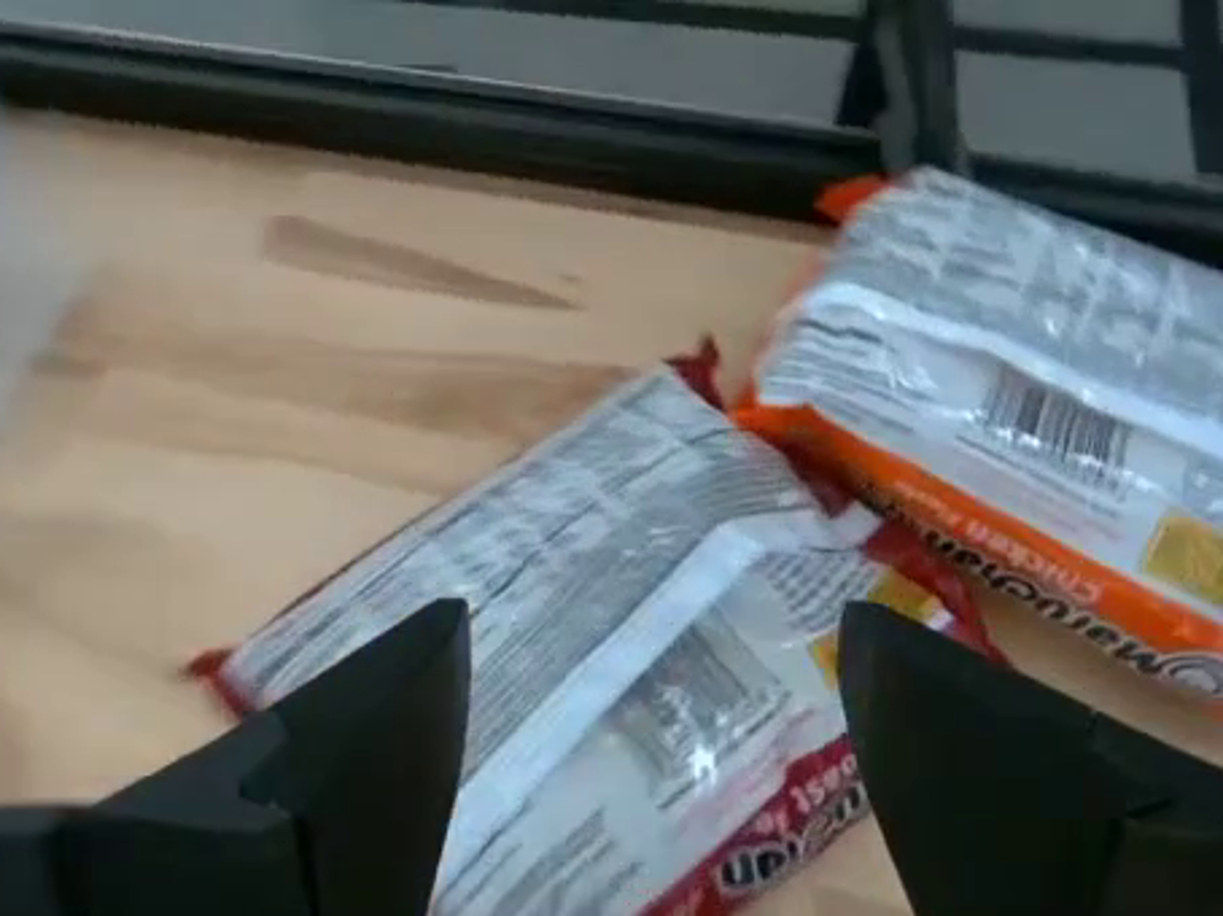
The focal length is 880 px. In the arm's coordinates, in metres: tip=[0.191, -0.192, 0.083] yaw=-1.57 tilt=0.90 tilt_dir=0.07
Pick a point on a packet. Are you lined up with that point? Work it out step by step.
Packet: at (1070, 400)
Where the gripper would land if lowered straight down: (667, 773)
Gap right in the picture ≈ 0.092 m
Gap up in the picture ≈ 0.075 m
Picture right, in the arm's axes = (cos(yaw), sin(yaw)) = (cos(-1.57), sin(-1.57)) = (0.001, -1.000)
Picture up, in the arm's axes = (-sin(yaw), cos(yaw)) = (1.000, 0.001)
Move = gap right * picture right + gap up * picture up = 0.092 * (0.001, -1.000) + 0.075 * (1.000, 0.001) = (0.075, -0.092) m
New position = tip + move = (0.191, -0.192) + (0.075, -0.092) = (0.266, -0.284) m
Distance to move = sqrt(0.075^2 + (-0.092)^2) = 0.119 m
Lined up (within 0.02 m)? 0.119 >= 0.02, so no
